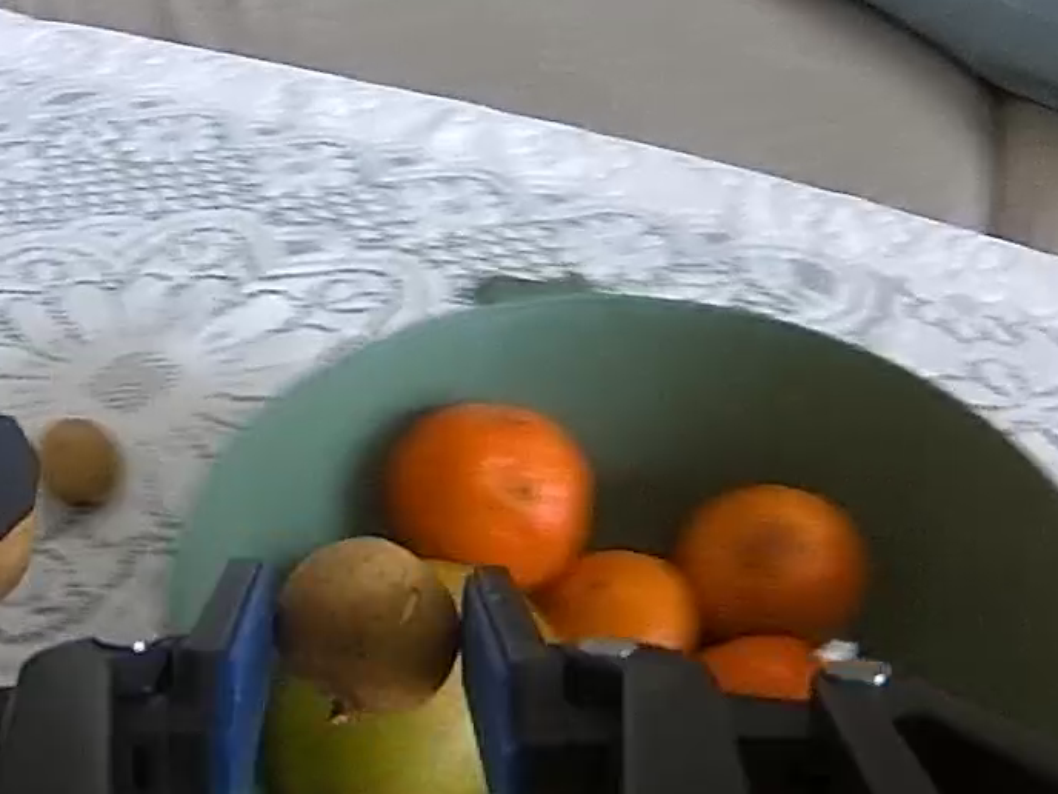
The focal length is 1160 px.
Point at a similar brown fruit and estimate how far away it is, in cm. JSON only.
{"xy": [366, 610], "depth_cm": 13.2}
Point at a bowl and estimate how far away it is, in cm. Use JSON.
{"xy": [941, 422], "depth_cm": 25.2}
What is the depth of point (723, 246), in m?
0.477
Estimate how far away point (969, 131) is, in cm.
63.2
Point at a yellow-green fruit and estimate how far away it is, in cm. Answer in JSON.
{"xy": [379, 776], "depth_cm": 20.6}
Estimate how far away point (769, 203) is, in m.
0.511
